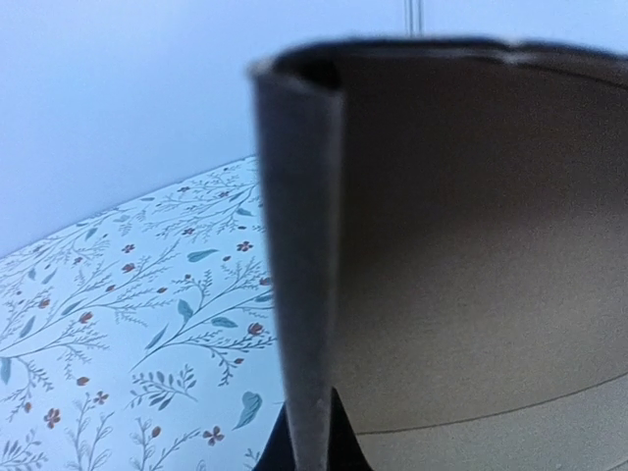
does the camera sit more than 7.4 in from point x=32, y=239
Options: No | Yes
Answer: Yes
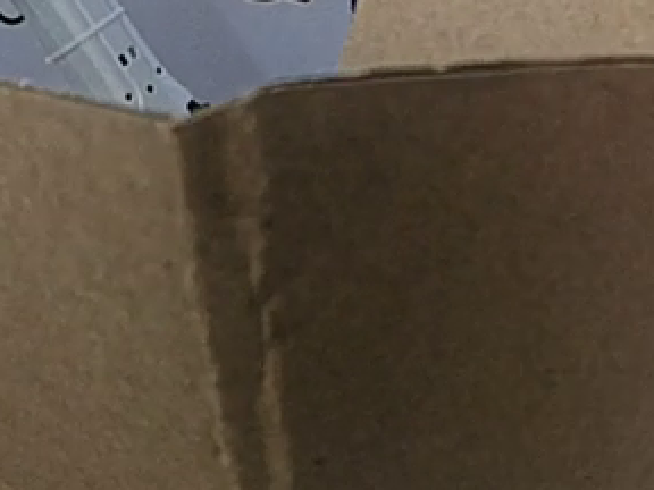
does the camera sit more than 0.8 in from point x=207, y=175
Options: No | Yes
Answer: Yes
